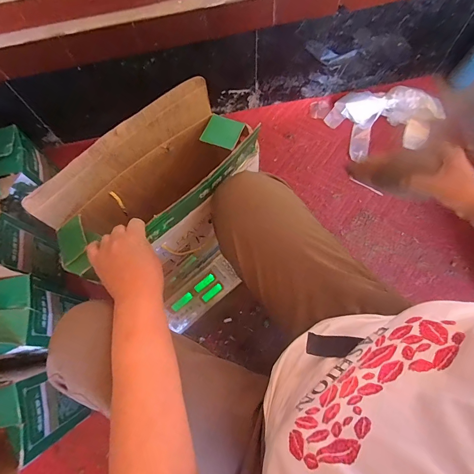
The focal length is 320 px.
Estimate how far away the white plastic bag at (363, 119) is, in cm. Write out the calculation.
Endpoints: (325, 124), (439, 101)
Real size: about 36.0 cm
Size in pixels = sqrt((439 - 325)^2 + (124 - 101)^2) = 116 px
Depth = focal length * real size / size in pixels = 320 * 36.0 / 116 = 99.3 cm
